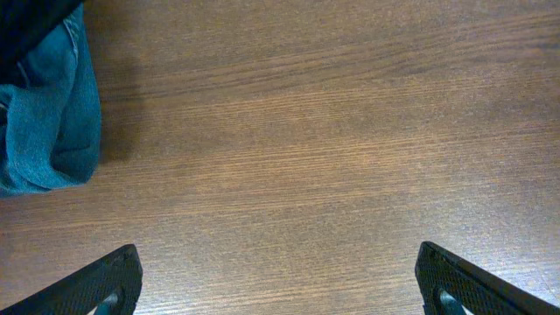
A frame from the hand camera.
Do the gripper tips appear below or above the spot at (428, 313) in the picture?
above
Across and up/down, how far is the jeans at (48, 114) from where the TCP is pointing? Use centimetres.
16.3 cm to the left, 1.3 cm up
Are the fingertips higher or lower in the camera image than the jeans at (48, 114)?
lower
